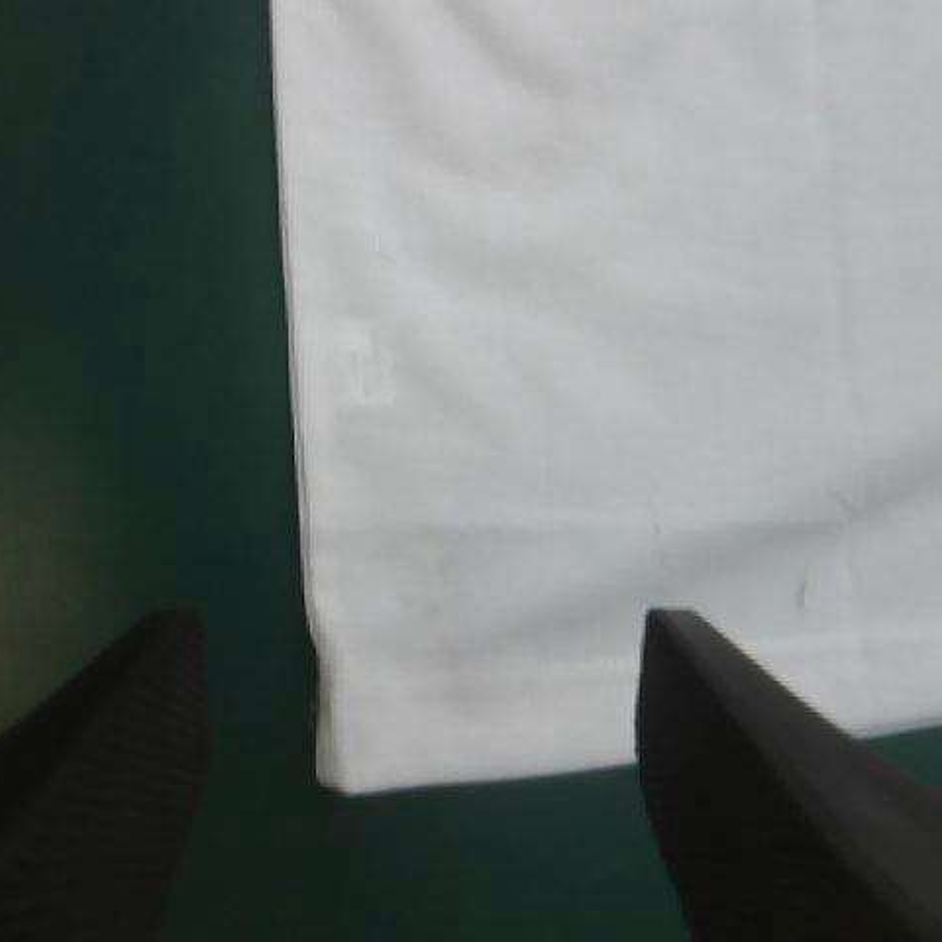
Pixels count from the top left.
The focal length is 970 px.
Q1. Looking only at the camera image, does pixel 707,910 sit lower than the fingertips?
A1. Yes.

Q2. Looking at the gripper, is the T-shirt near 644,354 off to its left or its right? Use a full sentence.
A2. Relative to my fingers, the T-shirt near 644,354 is on my right.

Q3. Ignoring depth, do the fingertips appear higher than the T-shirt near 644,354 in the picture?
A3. No.

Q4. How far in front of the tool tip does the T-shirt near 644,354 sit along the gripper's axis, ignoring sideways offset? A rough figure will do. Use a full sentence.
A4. Ignoring sideways offset, the T-shirt near 644,354 is ahead of the fingertips along the tool axis by 11 centimetres.

